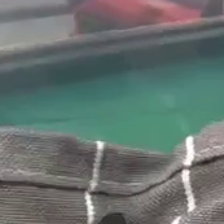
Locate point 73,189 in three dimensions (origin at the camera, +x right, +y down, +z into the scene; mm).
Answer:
(-11, 23, 125)

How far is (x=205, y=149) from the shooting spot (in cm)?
11.7

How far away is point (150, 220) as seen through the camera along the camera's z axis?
0.11 m

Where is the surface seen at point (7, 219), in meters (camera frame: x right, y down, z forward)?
(-0.029, 0.030, 0.122)

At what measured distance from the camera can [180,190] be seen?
0.371 ft

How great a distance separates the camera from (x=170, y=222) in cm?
10.8

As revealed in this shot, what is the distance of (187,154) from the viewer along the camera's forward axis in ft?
0.39

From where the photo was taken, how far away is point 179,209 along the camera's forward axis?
111 millimetres

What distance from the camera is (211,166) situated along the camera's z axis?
114 millimetres

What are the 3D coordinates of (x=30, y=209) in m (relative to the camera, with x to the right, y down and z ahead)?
(-0.023, 0.028, 0.123)

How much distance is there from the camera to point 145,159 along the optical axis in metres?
0.13

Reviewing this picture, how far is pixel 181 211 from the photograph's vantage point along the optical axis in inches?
4.34
